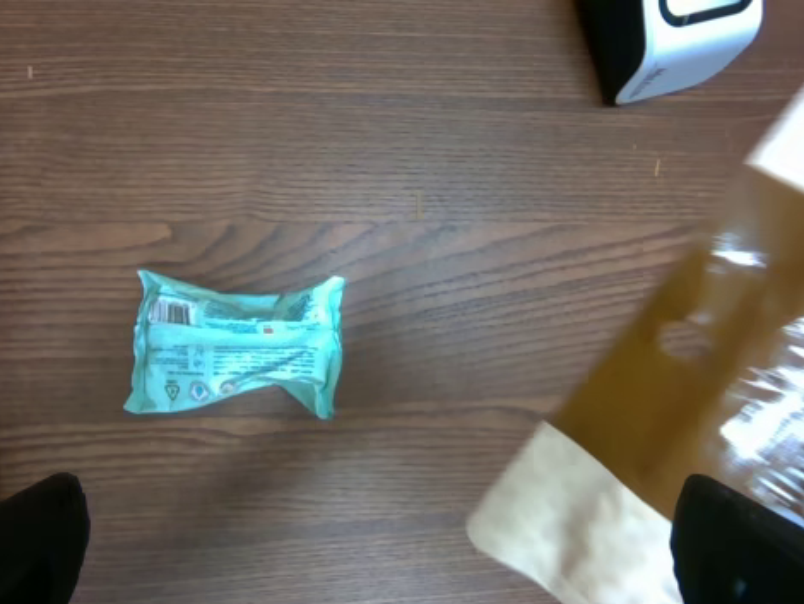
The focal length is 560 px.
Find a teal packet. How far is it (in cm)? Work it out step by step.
Location: (223, 344)
Endpoints: (134, 342), (341, 349)
Size in pixels = √((341 - 134)² + (349 - 342)²) = 207 px
Real size ≈ 12.3 cm
Depth = focal length · real size / size in pixels = 560 · 12.3 / 207 = 33.3 cm
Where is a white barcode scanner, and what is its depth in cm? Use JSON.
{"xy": [664, 41], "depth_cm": 34.7}
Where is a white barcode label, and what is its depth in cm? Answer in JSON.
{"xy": [170, 310], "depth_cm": 32.1}
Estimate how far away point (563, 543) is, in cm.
37.4
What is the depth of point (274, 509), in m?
0.347
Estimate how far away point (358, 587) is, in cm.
35.1
